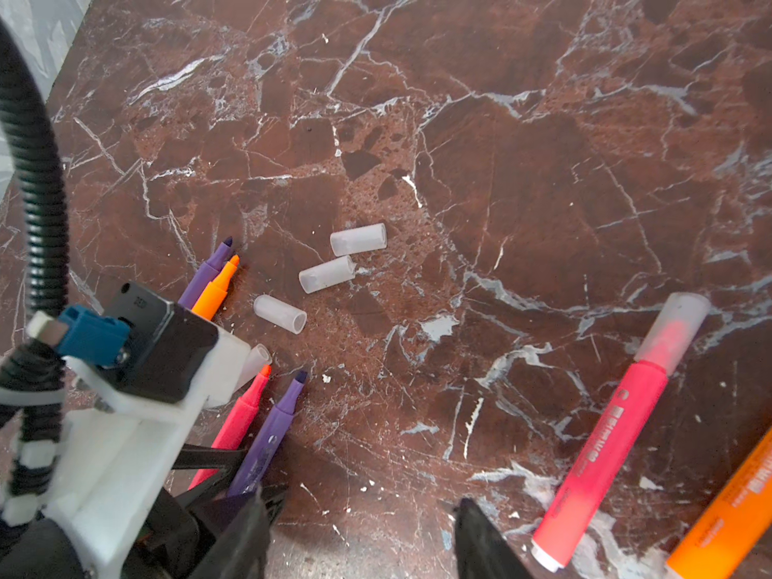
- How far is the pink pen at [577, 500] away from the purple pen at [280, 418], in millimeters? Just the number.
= 163
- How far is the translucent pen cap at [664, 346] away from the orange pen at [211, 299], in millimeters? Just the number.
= 274
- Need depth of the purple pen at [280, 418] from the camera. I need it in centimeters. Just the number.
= 22.1
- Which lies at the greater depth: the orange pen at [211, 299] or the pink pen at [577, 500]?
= orange pen
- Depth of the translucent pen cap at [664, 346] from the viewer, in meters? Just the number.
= 0.164
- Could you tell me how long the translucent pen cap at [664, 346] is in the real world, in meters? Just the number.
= 0.036
